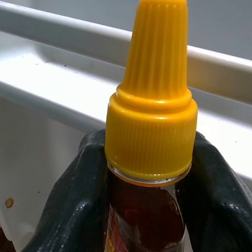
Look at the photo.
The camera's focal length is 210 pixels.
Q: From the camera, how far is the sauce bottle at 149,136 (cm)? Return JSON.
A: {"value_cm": 5.7}
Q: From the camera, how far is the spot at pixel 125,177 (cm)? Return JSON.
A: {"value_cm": 6.3}
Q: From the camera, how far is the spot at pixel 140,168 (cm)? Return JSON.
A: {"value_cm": 6.0}
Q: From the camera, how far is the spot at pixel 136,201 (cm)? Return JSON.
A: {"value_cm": 6.6}
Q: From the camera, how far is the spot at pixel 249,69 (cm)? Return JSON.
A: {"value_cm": 7.4}
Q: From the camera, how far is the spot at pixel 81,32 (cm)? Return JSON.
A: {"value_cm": 9.8}
